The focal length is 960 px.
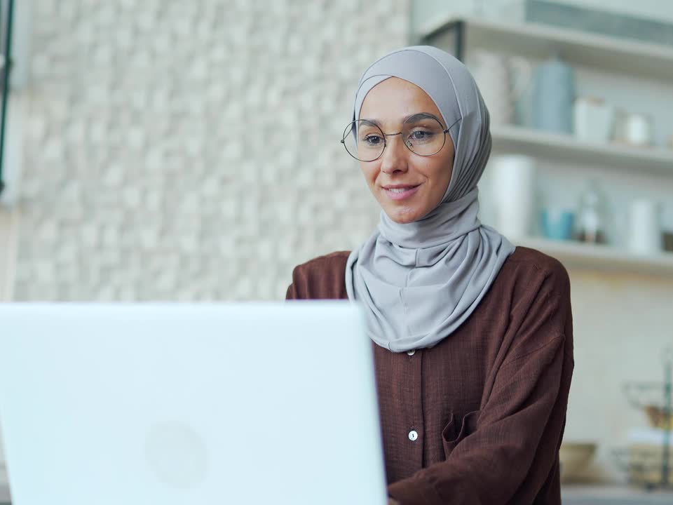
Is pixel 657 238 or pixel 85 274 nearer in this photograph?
pixel 85 274

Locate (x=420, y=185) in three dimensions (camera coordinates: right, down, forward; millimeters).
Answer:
(96, -76, 1096)

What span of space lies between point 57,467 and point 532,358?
50 cm

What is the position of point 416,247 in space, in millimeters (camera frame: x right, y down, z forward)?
(96, -6, 1159)

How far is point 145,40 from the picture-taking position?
246cm

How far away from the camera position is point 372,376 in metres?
0.58

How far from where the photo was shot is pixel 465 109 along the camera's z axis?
3.70ft

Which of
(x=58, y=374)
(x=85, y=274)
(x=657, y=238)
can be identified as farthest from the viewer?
(x=657, y=238)

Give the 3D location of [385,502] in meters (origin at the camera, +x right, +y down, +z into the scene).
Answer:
(0.03, 0.15, 0.58)

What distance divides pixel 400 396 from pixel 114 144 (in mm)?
1520

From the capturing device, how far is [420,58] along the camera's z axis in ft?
3.64

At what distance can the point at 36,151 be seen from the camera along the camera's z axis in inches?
91.6

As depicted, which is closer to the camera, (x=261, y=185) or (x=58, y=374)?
(x=58, y=374)

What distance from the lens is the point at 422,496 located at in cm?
75

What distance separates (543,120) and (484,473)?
203cm

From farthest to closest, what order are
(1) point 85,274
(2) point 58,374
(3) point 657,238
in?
(3) point 657,238 → (1) point 85,274 → (2) point 58,374

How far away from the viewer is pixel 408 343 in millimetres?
1087

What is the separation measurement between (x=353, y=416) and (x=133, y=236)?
190 centimetres

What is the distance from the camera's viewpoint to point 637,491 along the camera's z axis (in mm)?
2536

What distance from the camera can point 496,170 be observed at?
2680 mm

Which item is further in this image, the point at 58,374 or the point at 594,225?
the point at 594,225

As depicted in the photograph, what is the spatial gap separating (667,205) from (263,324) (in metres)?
2.62

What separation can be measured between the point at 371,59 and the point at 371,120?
1575mm
